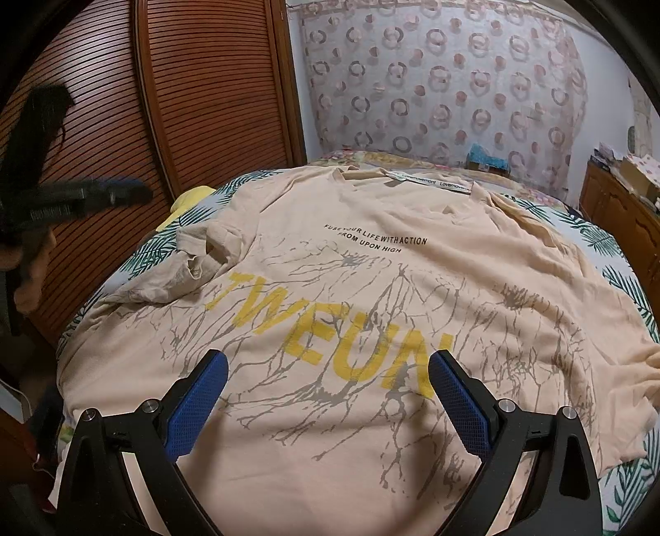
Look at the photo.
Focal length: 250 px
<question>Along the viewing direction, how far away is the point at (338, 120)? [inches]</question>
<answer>Roughly 72.1 in</answer>
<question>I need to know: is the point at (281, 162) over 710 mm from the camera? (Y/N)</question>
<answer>Y</answer>
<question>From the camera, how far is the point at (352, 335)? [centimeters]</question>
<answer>Roughly 18.1 cm</answer>
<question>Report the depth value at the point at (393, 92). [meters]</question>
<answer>Roughly 1.476 m</answer>
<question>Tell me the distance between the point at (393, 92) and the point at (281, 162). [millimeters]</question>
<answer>Roughly 1105 mm</answer>
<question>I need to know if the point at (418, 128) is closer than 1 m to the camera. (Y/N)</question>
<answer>N</answer>
